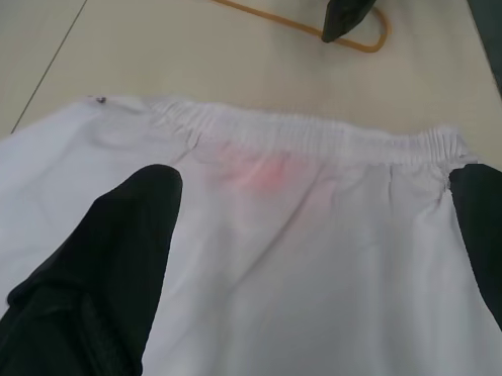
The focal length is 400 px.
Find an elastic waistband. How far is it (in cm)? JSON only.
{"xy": [253, 129], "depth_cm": 26.1}
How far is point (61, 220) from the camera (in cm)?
24.3
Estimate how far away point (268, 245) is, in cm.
21.4
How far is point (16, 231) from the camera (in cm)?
24.4
